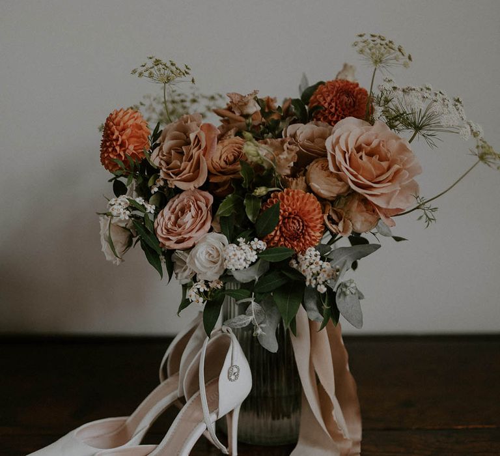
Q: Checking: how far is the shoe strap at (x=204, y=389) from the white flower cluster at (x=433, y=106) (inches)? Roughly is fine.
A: 17 inches.
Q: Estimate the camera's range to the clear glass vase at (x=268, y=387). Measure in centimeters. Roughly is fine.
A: 102 centimeters.
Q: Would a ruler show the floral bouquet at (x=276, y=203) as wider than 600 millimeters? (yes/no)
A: No.
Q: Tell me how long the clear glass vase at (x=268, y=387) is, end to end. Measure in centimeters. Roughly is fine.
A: 22 centimeters.
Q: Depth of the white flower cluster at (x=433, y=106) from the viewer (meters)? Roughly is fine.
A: 0.92 meters.
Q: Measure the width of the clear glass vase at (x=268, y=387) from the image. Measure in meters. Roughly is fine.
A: 0.12 meters.
